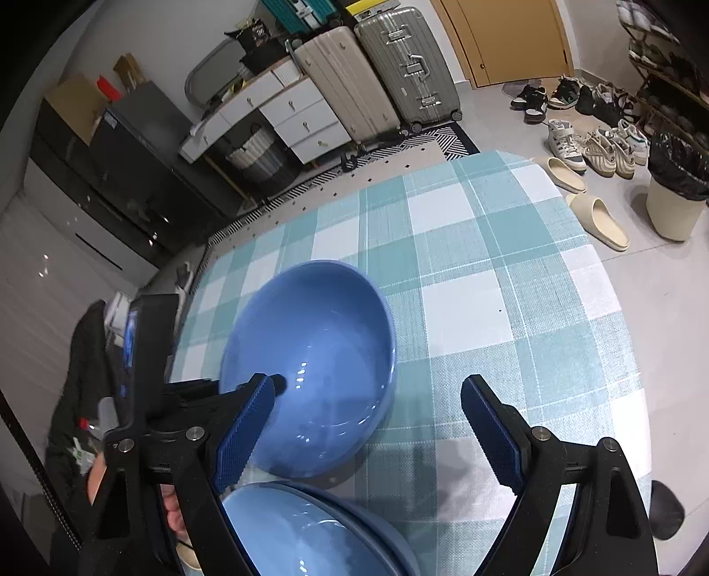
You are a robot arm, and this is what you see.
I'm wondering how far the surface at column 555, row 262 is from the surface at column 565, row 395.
Straight line: 128 millimeters.

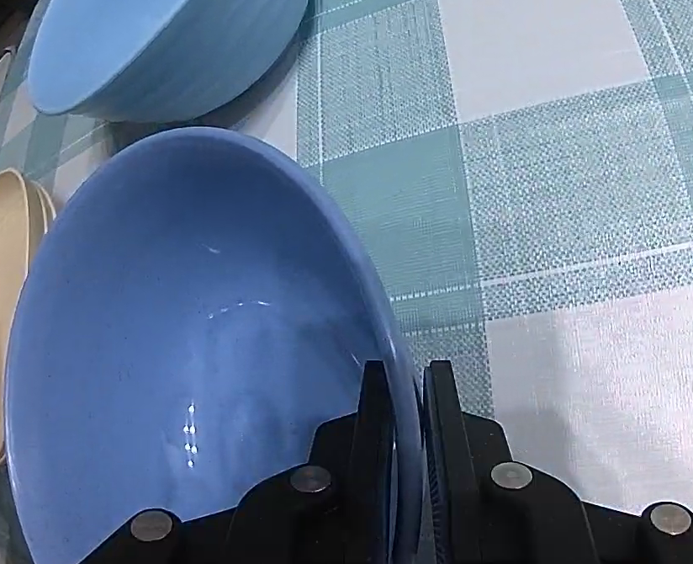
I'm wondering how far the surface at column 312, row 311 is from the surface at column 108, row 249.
Straight line: 80 millimeters.

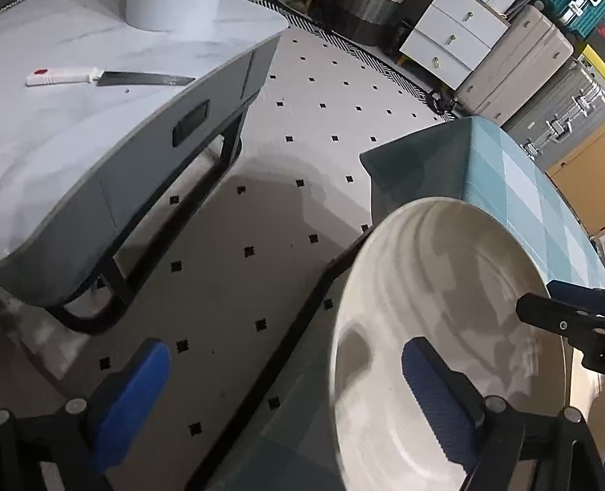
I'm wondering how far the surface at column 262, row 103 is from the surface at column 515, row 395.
Straight line: 896 millimeters.

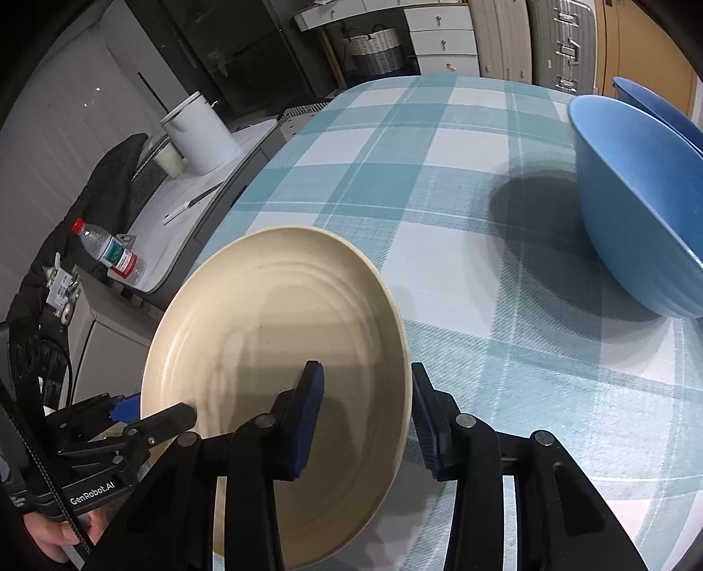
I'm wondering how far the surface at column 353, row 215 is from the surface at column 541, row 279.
Straight line: 147 millimeters.

